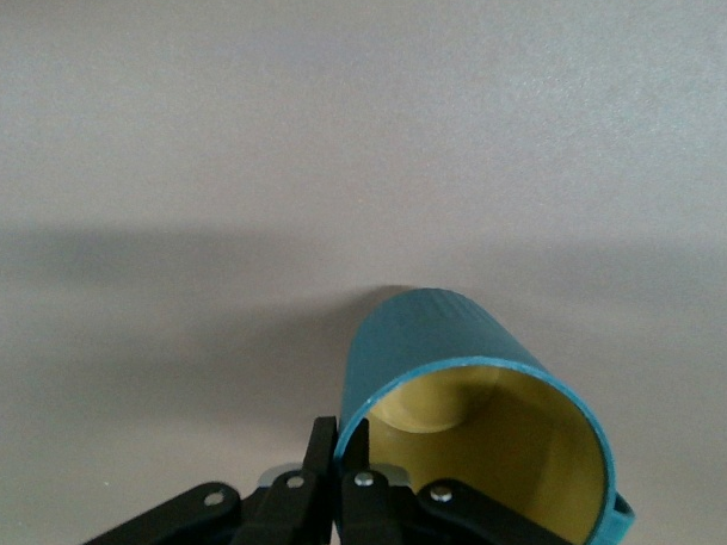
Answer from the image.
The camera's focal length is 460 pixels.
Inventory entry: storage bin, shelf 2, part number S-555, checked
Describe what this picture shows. A black gripper at the bottom edge holds the rim of a tilted blue cup with a yellow inside, over a plain grey surface with soft shadows.
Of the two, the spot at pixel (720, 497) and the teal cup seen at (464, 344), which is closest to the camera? the teal cup seen at (464, 344)
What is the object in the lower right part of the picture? A blue cup with a yellow inside
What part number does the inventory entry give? S-555
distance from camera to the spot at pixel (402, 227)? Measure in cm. 23.2 cm
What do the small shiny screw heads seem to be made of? Metal
